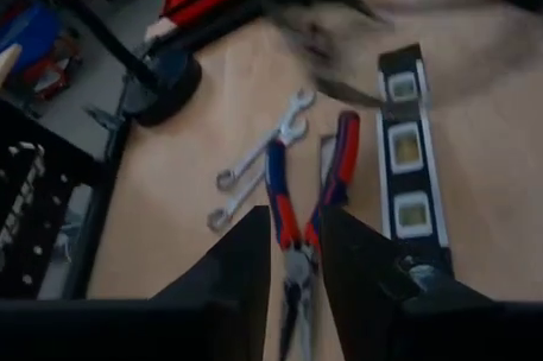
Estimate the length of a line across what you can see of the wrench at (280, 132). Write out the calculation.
Real size ≈ 13.4 cm
Edges: (224, 191), (314, 97)
Apparent size = √((314 − 224)² + (191 − 97)²) = 130 px
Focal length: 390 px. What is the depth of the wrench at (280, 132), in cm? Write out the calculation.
Distance from the camera = focal length × real size ÷ apparent size = 390 × 13.4 ÷ 130 = 40.2 cm
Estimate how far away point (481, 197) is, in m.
0.261
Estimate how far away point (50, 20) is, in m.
2.931
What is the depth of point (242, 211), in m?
0.367
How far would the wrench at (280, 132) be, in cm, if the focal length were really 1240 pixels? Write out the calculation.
Distance from the camera = focal length × real size ÷ apparent size = 1240 × 13.4 ÷ 130 = 127.8 cm
